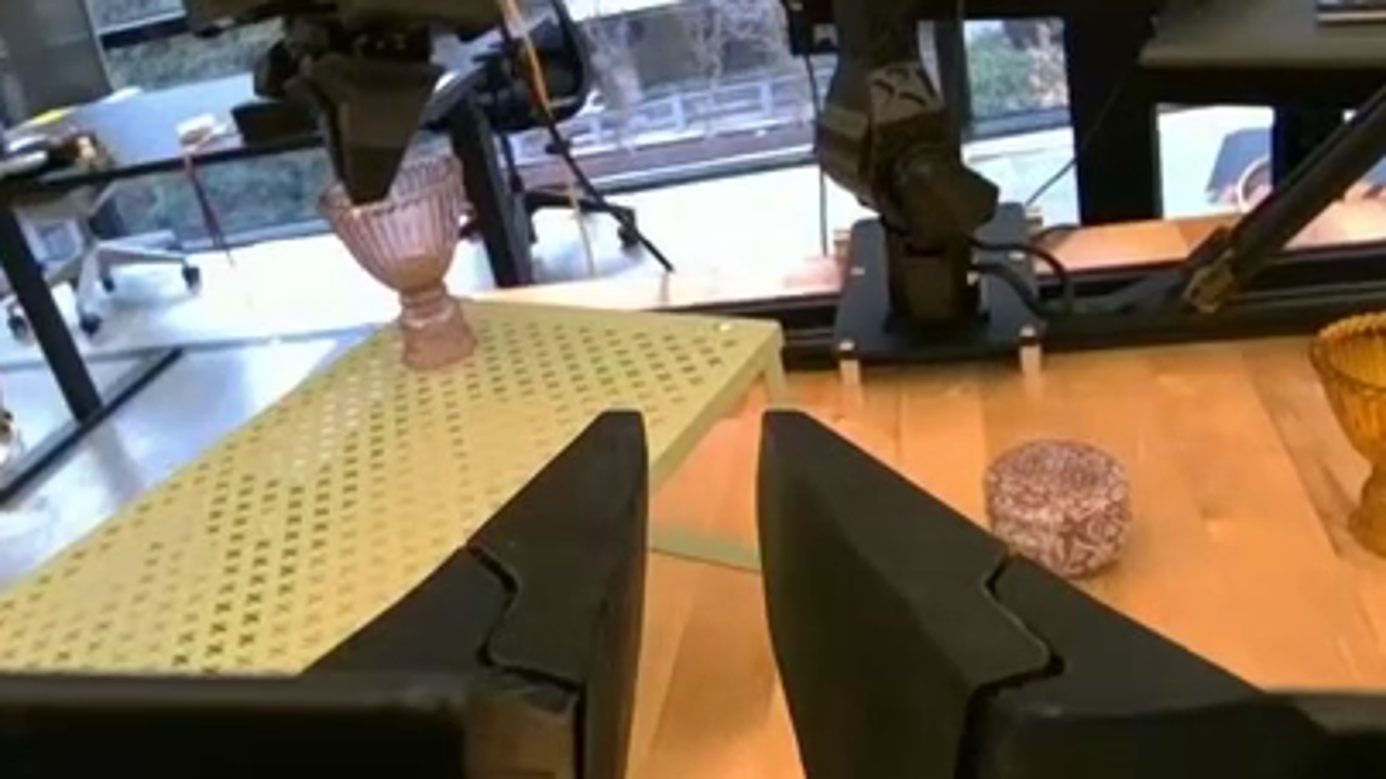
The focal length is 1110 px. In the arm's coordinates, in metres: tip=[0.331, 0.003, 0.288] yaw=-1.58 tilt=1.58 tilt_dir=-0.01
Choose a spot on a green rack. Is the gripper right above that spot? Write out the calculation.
Green rack: pixel (344, 478)
Spot straight below the gripper: below the image
Offset right in the image ≈ -0.149 m
Offset up in the image ≈ 0.310 m
Image right, in the arm's axes = (cos(yaw), sin(yaw)) = (cos(-1.58), sin(-1.58)) = (-0.009, -1.000)
Image up, in the arm's axes = (-sin(yaw), cos(yaw)) = (1.000, -0.009)
Move = offset right × image right + offset up × image up = -0.149 × (-0.009, -1.000) + 0.310 × (1.000, -0.009) = (0.311, 0.146) m
Goal = tip + move = (0.331, 0.003) + (0.311, 0.146) = (0.642, 0.149) m
Length of the move = √(0.311² + 0.146²) = 0.344 m
Lined up (within 0.02 m)? 0.344 ≥ 0.02, so no
